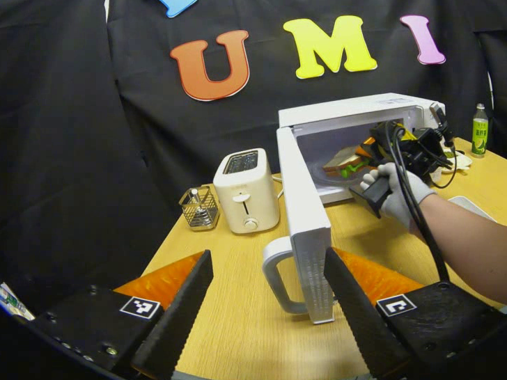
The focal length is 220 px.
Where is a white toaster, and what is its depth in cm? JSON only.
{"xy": [242, 181], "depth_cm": 43.8}
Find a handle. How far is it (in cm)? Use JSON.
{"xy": [291, 306], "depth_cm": 21.7}
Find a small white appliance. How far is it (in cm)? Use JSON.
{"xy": [325, 127], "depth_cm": 43.6}
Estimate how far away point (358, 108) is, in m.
0.493
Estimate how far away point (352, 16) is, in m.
0.682
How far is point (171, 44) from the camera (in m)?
0.672
